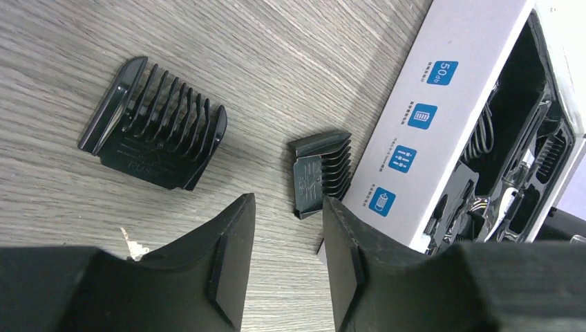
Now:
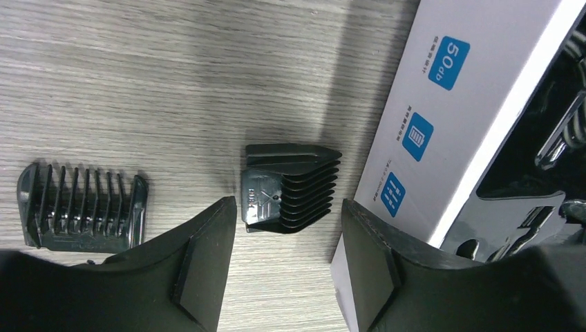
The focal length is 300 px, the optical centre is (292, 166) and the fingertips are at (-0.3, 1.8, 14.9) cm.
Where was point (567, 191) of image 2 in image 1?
[479, 173]
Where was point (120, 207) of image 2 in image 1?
[201, 131]
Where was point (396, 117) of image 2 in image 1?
[399, 110]
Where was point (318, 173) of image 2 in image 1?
[343, 150]
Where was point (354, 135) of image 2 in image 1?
[363, 126]
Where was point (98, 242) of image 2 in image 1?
[160, 166]
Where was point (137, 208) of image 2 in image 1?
[215, 139]
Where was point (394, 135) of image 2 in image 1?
[398, 121]
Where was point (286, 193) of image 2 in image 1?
[326, 171]
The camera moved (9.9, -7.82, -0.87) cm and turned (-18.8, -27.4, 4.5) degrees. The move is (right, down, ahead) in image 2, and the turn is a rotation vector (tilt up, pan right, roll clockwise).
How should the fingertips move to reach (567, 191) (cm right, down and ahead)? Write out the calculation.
In image 1: (479, 173)
Lens distortion: small
Without the rotation = (479, 173) rotated by (18.8, 27.4, -4.5) degrees = (830, 1)
Shift in x = 830 - 567 = 263 px
Pixels from centre = 830 - 292 = 538 px
Depth = (focal length · move right - pixels from centre · move ahead) / shift = (300 · 9.9 - 538 · (-0.87)) / 263 = (2970 - (-468.06)) / 263 = 3438.06 / 263 = 13.1 cm
Right of the camera ≈ 12.2 cm
Down from the camera ≈ 1.1 cm
From the fingertips = (right, down, depth) - fingertips = (12.2, 1.1, 13.1) - (-0.3, 1.8, 14.9) = (12.5, -0.7, -1.8) cm
Would the fingertips close on that exact spot? no
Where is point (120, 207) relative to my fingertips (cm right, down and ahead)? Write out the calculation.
In image 1: (201, 131)
Lens distortion: small
Without the rotation = (201, 131) rotated by (18.8, 27.4, -4.5) degrees = (341, 26)
Shift in x = 341 - 120 = 221 px
Pixels from centre = 341 - 292 = 49 px
Depth = (focal length · move right - pixels from centre · move ahead) / shift = (300 · 9.9 - 49 · (-0.87)) / 221 = (2970 - (-42.63)) / 221 = 3012.63 / 221 = 13.6 cm
Right of the camera = (x - centre x) · depth / focal length = (120 - 292) · 13.6 / 300 = -7.8 cm
Down from the camera = (y - centre y) · depth / focal length = (207 - 166) · 13.6 / 300 = 1.9 cm
From the fingertips = (right, down, depth) - fingertips = (-7.8, 1.9, 13.6) - (-0.3, 1.8, 14.9) = (-7.5, 0.1, -1.3) cm
Would the fingertips close on that exact spot? no
